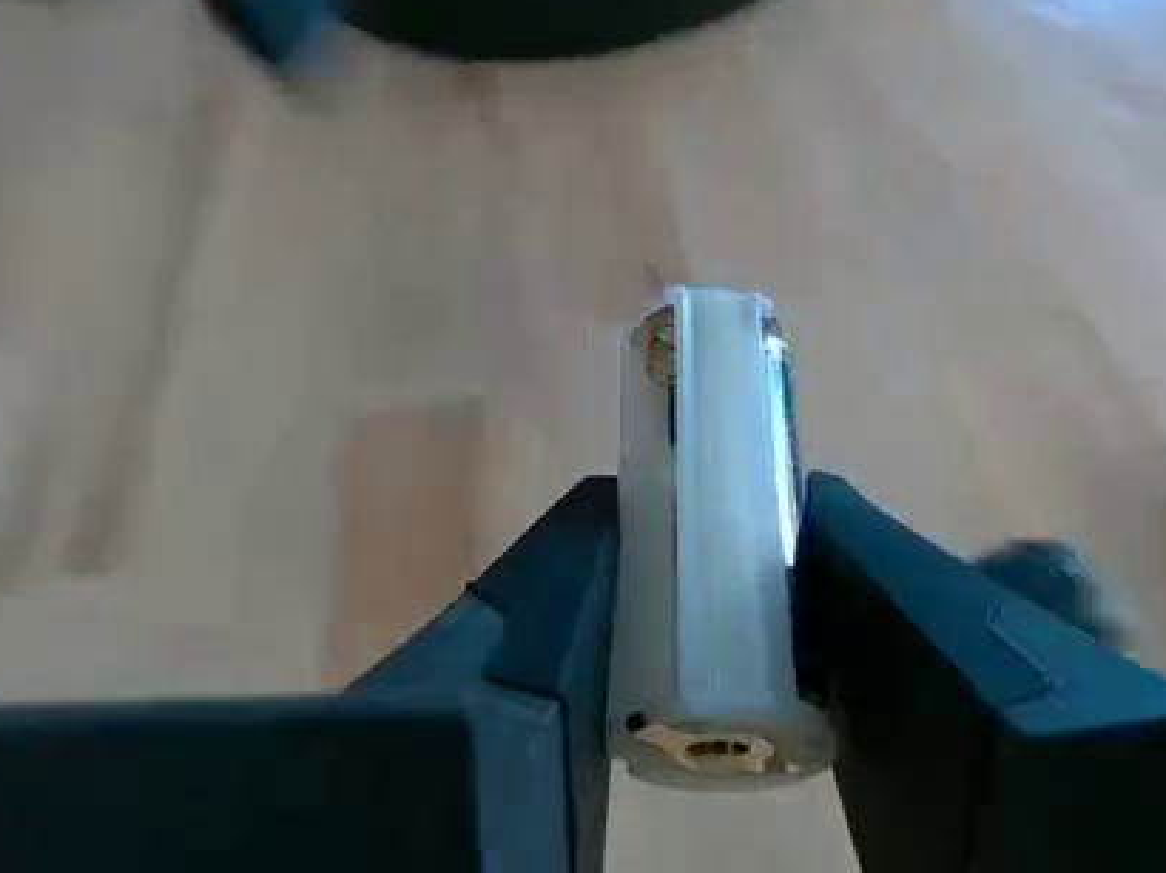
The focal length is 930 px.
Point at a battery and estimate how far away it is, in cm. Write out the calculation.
Location: (709, 527)
Endpoints: (720, 288), (720, 789)
Span in pixels = 789 - 288 = 501 px
Actual span ≈ 5.2 cm
Distance = focal length · actual span / span in pixels = 930 · 5.2 / 501 = 9.7 cm
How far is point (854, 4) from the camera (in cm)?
33.5
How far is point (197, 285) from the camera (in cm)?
24.0
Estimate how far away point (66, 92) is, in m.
0.30
